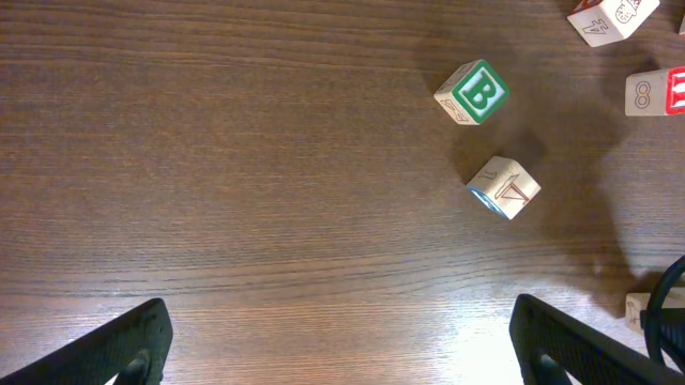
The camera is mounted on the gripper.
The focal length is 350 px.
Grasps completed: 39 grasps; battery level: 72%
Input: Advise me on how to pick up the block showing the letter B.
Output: Turn the gripper to line up with two opposite sides of the block, then close gently and lift straight up.
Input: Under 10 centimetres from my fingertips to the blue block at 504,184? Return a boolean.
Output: False
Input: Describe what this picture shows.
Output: Several wooden alphabet blocks are scattered on the right side of a brown wood-grain surface, with dark gripper fingers at the bottom and a black cable at the lower right.
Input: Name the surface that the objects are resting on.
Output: A dark brown wood-grain surface
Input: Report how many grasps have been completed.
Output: 39 grasps have been completed.
